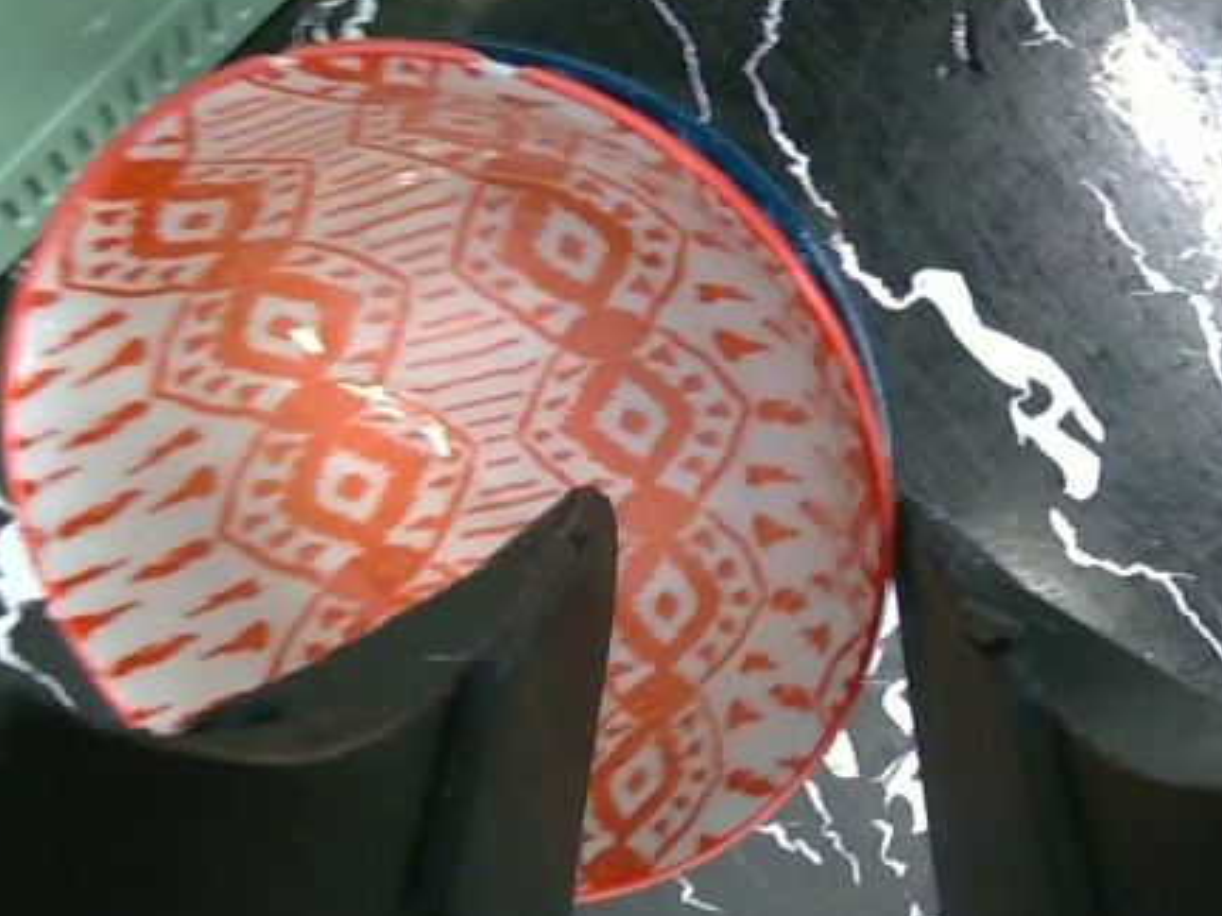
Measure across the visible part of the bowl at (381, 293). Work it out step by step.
Real span ≈ 11.6 cm
Opposite edges: (26, 275), (880, 605)
Span in pixels = √((880 − 26)² + (605 − 275)²) = 916 px
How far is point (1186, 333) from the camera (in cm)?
19.8
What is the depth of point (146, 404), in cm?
15.9
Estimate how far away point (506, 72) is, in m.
0.120
